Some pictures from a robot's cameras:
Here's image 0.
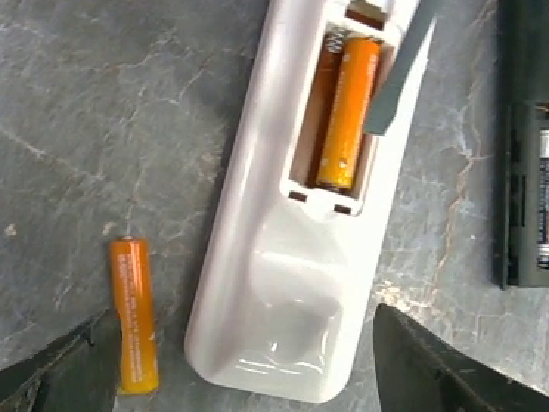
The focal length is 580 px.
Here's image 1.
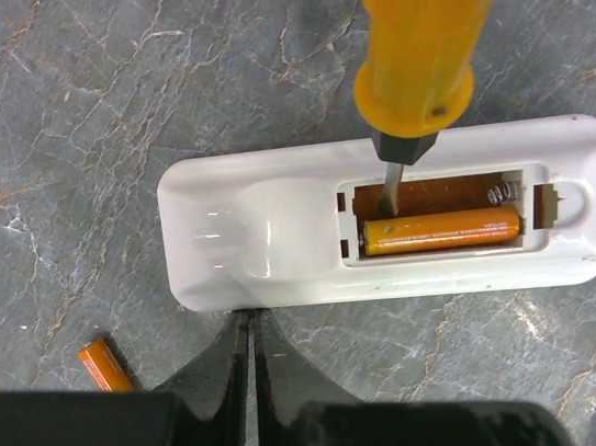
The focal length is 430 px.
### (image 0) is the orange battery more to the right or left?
Left

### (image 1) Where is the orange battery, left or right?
Right

